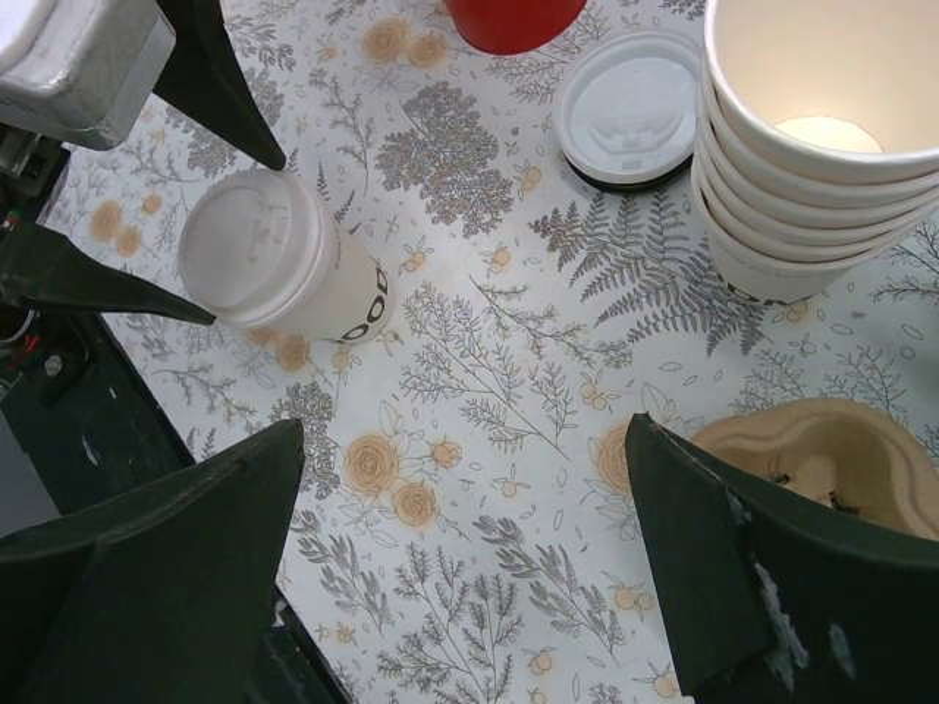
1. Which gripper side, right or left, should face the white lid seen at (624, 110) for a sideways push, as the camera sees it?
1: left
2: right
2
2. Is the horizontal gap from the white lid to the left edge bigger than half the image width?
1: no
2: yes
2
